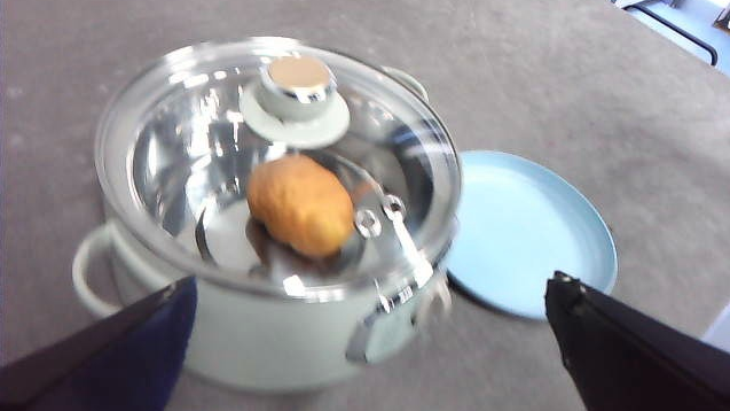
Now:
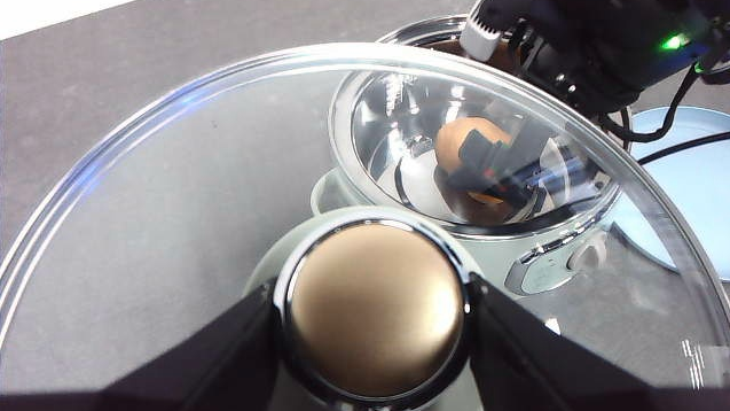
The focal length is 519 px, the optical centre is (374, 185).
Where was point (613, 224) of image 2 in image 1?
[446, 269]
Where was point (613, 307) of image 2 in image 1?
[454, 361]
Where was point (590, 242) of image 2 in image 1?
[435, 289]
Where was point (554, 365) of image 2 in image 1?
on the gripper
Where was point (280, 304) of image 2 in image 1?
moved
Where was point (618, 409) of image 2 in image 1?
on the gripper
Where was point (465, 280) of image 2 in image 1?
moved
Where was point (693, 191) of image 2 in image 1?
[506, 230]
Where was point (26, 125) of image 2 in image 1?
out of view
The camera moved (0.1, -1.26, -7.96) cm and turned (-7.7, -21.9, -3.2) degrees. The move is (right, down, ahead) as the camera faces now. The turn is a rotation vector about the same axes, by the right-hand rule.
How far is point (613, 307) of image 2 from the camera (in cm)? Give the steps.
In image 1: (454, 361)
Lens distortion: small
With the camera's turn undone = (454, 361) rotated by (7.7, 21.9, 3.2) degrees = (664, 315)
Disparity in x = 664 - 613 = 51 px
Pixels from centre = 664 - 374 = 290 px
Depth = (focal length * move right - pixels from centre * move ahead) / disparity = (519 * 0.1 - 290 * (-7.96)) / 51 = (51.9 - (-2308.4)) / 51 = 2360.3 / 51 = 46.3 cm
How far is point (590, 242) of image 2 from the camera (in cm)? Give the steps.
In image 1: (435, 289)
Lens distortion: small
With the camera's turn undone = (435, 289) rotated by (7.7, 21.9, 3.2) degrees = (649, 235)
Disparity in x = 649 - 590 = 59 px
Pixels from centre = 649 - 374 = 275 px
Depth = (focal length * move right - pixels from centre * move ahead) / disparity = (519 * 0.1 - 275 * (-7.96)) / 59 = (51.9 - (-2189)) / 59 = 2240.9 / 59 = 38.0 cm
